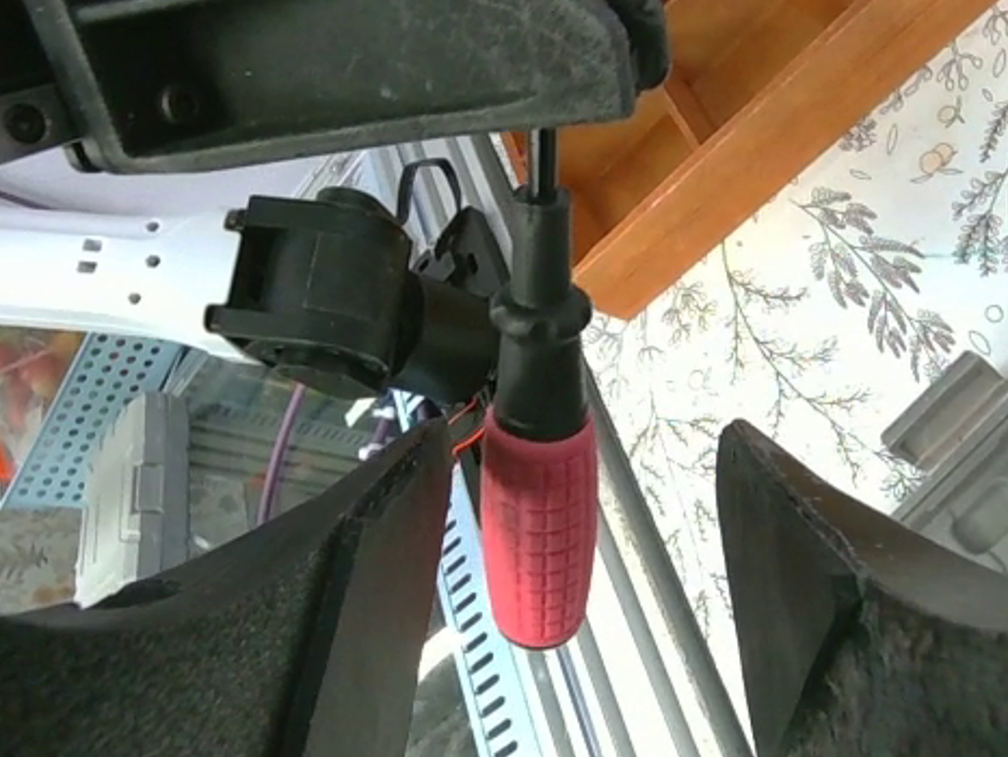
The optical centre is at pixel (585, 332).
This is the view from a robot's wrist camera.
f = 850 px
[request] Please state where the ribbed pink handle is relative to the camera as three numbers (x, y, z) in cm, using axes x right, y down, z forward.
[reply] -0.7, 2.3, 13.0
